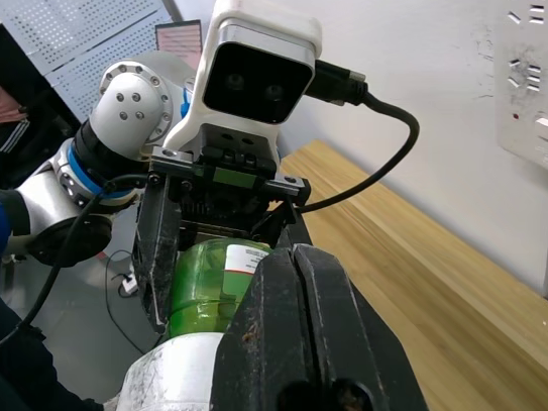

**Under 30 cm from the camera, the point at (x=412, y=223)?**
no

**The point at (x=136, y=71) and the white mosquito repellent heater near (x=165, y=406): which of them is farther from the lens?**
the point at (x=136, y=71)

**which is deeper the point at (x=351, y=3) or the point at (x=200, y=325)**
the point at (x=351, y=3)

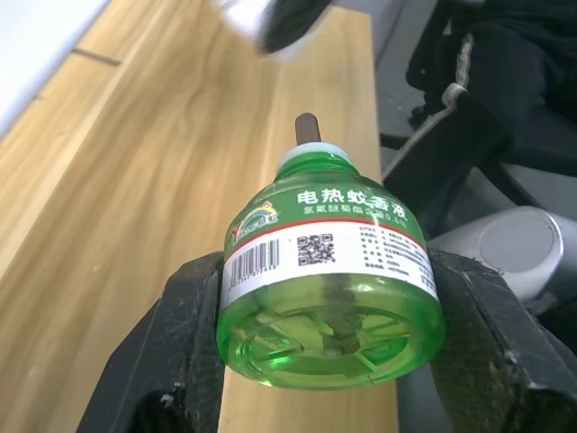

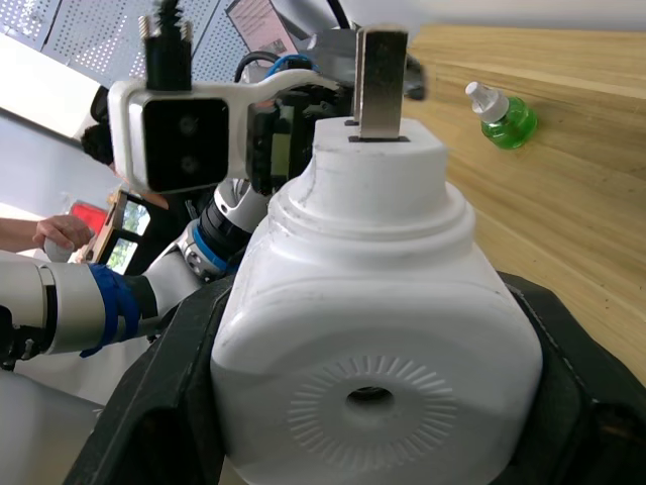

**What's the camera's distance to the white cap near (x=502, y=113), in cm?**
37.5 cm

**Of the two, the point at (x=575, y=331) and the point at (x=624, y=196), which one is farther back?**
the point at (x=624, y=196)

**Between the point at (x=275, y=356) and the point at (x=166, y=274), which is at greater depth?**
the point at (x=166, y=274)

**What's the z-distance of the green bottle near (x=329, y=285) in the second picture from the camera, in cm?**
6.7 cm

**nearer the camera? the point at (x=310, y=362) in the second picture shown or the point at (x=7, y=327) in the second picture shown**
the point at (x=310, y=362) in the second picture shown

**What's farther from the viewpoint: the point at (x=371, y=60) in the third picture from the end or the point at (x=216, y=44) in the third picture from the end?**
the point at (x=371, y=60) in the third picture from the end

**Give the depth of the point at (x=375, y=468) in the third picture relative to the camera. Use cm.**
7.6 cm

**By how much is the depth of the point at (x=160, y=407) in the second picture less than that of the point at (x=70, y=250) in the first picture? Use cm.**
25.6 cm

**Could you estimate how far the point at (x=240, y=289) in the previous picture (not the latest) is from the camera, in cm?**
7.3 cm

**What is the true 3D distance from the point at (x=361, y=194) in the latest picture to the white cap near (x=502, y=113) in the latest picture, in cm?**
37.4 cm

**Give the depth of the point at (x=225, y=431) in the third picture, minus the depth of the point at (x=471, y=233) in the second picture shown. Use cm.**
-33.1 cm

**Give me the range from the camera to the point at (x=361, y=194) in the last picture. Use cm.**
6.1 cm

